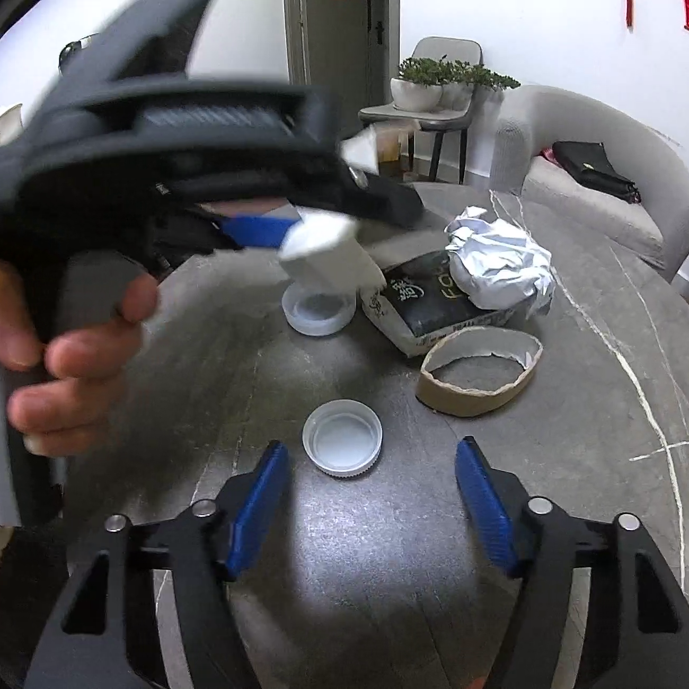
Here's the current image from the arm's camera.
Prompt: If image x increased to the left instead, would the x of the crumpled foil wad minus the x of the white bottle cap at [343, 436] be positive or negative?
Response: negative

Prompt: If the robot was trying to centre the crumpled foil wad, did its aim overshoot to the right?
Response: no

